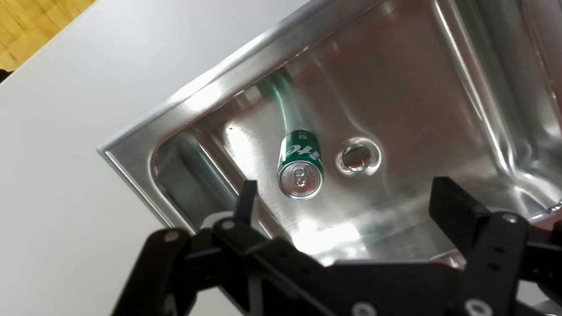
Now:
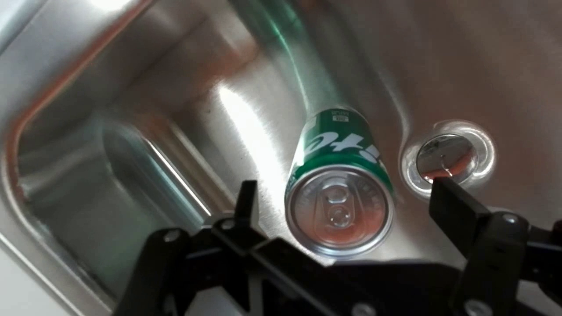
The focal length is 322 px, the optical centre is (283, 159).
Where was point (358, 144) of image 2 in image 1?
[309, 151]
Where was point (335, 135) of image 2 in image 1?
[299, 146]
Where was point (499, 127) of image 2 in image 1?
[382, 142]
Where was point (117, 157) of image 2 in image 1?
[183, 152]
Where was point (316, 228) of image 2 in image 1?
[290, 187]
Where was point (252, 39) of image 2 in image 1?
[260, 95]
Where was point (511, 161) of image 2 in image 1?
[389, 158]
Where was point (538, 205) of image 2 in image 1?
[402, 181]
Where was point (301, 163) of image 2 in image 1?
[284, 159]
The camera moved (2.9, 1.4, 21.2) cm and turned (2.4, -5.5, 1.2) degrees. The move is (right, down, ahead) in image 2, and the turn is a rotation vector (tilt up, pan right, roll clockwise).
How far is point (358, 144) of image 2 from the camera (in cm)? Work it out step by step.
Same point in image 1: (309, 151)
Lens distortion: small
Without the rotation = (309, 151) rotated by (-2.4, 5.5, -1.2) degrees = (340, 164)
Disparity in y = 164 − 144 = 20 px
Pixels from centre = 164 − 159 = 5 px
Depth = (focal length × move down − pixels from centre × move ahead) ÷ disparity = (322 × 1.4 − 5 × 21.2) ÷ 20 = (450.8 − 106) ÷ 20 = 344.8 ÷ 20 = 17.2 cm
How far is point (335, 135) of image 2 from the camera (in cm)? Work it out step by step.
Same point in image 1: (299, 146)
Lens distortion: small
Without the rotation = (299, 146) rotated by (-2.4, 5.5, -1.2) degrees = (330, 159)
Disparity in y = 159 − 135 = 24 px
Pixels from centre = 159 − 159 = 0 px
Depth = (focal length × move down − pixels from centre × move ahead) ÷ disparity = (322 × 1.4 − 0 × 21.2) ÷ 24 = (450.8 − 0) ÷ 24 = 450.8 ÷ 24 = 18.8 cm
